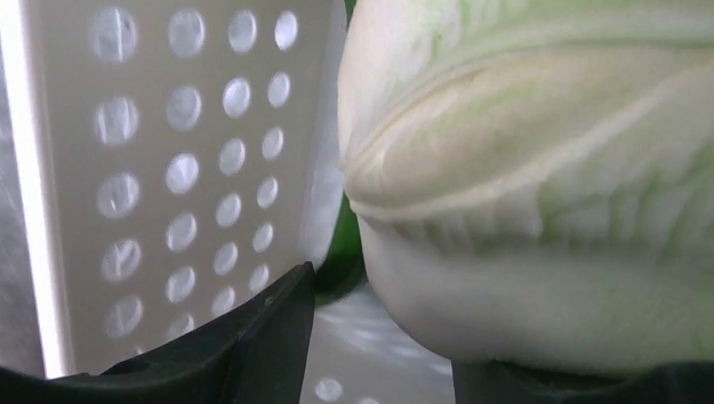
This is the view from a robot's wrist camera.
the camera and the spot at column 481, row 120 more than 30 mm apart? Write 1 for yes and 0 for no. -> 1
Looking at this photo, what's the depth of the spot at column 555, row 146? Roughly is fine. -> roughly 7 cm
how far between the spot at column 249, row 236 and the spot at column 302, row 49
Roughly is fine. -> roughly 6 cm
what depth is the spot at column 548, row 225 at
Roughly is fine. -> roughly 7 cm
